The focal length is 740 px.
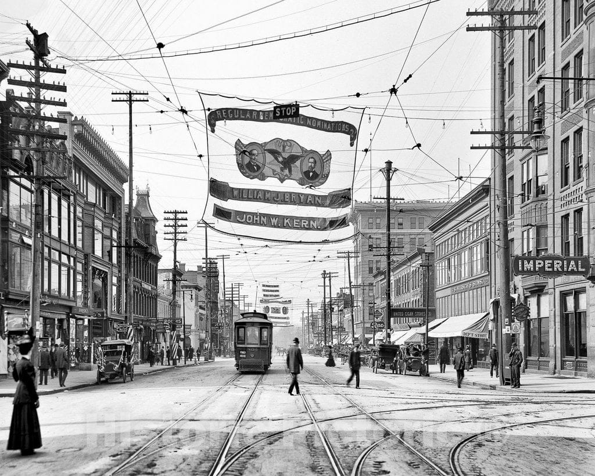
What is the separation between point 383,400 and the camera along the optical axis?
828 inches

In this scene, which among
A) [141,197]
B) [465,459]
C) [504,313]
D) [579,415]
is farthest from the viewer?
[141,197]

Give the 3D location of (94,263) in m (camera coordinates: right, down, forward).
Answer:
(-14.92, 1.90, 54.31)

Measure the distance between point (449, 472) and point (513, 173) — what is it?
3420cm

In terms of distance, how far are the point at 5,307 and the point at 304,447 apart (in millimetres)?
26553

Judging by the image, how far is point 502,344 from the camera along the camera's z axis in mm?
28109

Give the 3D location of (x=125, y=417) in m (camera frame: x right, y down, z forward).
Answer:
(-3.79, 3.97, 16.31)

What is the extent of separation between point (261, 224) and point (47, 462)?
5.72 meters

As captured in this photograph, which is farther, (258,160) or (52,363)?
(52,363)

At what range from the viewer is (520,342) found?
40812mm

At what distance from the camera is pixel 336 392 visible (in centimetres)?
2441

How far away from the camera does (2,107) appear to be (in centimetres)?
3350

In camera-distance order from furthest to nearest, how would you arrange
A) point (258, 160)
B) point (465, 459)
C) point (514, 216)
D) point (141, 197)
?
point (141, 197) > point (514, 216) > point (258, 160) > point (465, 459)

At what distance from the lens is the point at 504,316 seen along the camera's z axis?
91.0 ft

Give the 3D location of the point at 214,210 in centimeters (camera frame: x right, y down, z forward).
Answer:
(-158, -52, 1402)

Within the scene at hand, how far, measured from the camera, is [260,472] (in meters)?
9.69

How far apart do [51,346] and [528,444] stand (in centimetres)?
2628

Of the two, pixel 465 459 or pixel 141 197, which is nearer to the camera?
pixel 465 459

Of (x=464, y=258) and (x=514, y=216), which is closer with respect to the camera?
(x=514, y=216)

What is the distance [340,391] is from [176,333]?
125 feet

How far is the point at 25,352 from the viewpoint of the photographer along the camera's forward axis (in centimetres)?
1153

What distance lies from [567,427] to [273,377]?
75.9ft

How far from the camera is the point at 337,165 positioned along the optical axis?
13961mm
